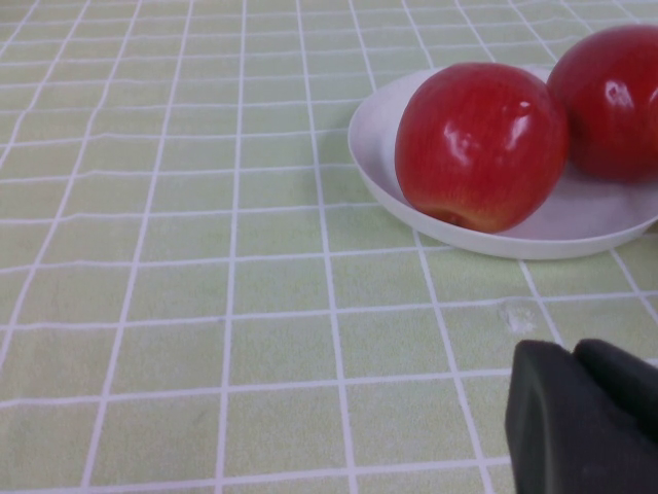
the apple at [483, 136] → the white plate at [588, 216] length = 9.5 cm
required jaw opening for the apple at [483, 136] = 8.1 cm
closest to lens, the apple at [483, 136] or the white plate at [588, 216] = The apple
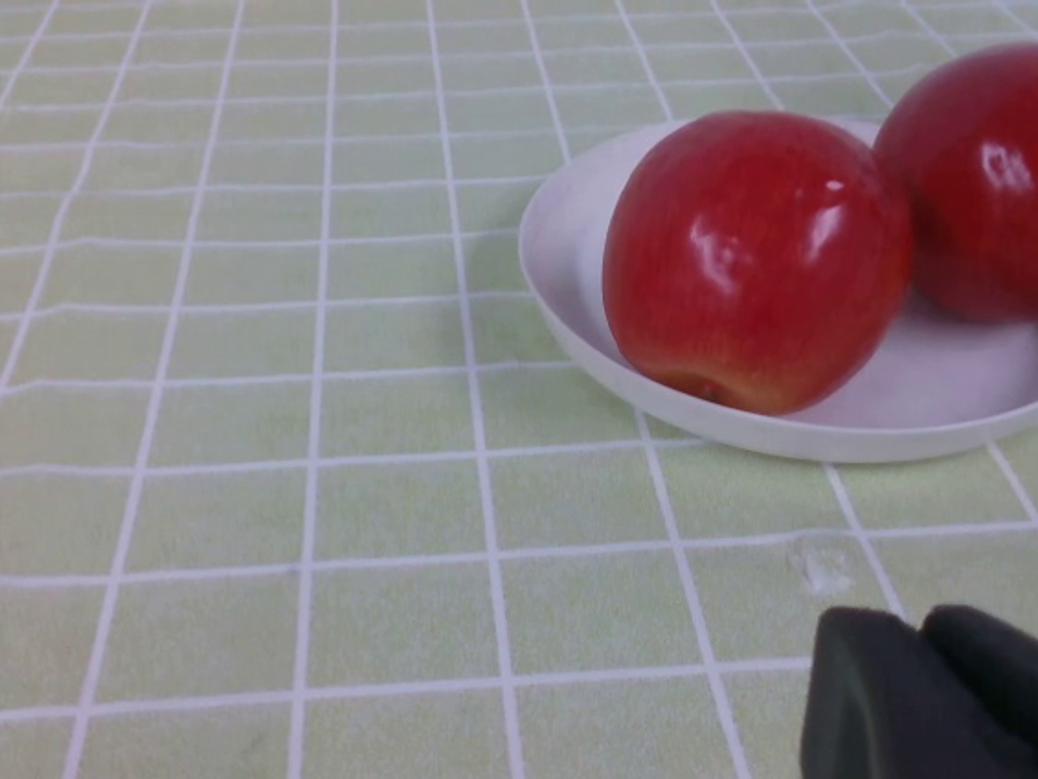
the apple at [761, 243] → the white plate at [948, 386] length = 9.5 cm
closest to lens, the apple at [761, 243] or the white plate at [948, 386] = The apple
